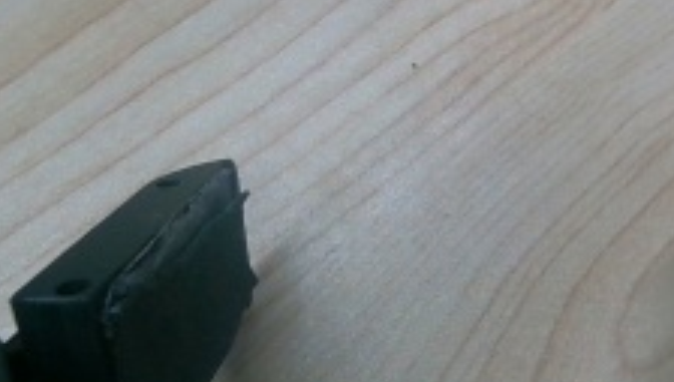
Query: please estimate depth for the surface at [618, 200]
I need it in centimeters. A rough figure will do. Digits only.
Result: 10
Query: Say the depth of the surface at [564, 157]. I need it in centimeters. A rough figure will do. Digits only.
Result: 11
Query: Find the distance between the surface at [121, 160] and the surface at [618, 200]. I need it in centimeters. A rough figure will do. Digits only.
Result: 8
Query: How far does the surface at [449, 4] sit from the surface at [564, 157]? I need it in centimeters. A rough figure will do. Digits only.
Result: 4
